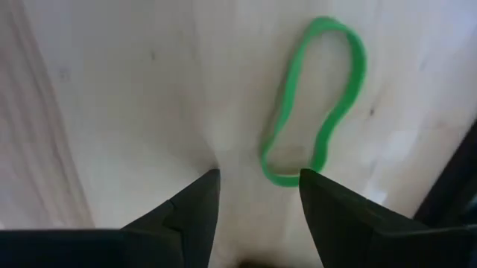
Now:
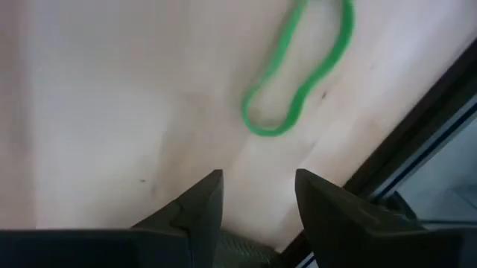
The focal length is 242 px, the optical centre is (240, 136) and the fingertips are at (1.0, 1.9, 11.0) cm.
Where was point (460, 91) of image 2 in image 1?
out of view
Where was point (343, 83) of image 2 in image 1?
[391, 92]
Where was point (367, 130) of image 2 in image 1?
[437, 132]
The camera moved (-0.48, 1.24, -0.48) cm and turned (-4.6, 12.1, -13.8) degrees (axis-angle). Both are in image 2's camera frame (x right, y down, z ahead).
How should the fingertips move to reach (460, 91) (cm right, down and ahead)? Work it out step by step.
In image 1: out of view, so can't triangulate
Depth ≈ 12.6 cm
Right of the camera ≈ 11.7 cm
Down from the camera ≈ -2.4 cm
Offset = (right, down, depth) - fingertips = (11.7, -2.4, 12.6) - (1.0, 1.9, 11.0) = (10.7, -4.3, 1.6) cm
Between the fingers? no
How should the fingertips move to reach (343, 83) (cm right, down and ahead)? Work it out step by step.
In image 1: (391, 92)
Lens distortion: small
With the camera's turn undone = (391, 92) rotated by (4.6, -12.1, 13.8) degrees = (337, 106)
Parallax in y = 106 - 83 = 23 px
Pixels from centre = 106 - 136 = -30 px
Depth = (focal length * move down - pixels from centre * move ahead) / parallax = (242 * 1.24 - (-30) * (-0.48)) / 23 = (300.08 - 14.4) / 23 = 285.68 / 23 = 12.4 cm
Right of the camera = (x - centre x) * depth / focal length = (343 - 240) * 12.4 / 242 = 5.3 cm
Down from the camera = (y - centre y) * depth / focal length = (83 - 136) * 12.4 / 242 = -2.7 cm
Offset = (right, down, depth) - fingertips = (5.3, -2.7, 12.4) - (1.0, 1.9, 11.0) = (4.3, -4.6, 1.4) cm
Between the fingers? no
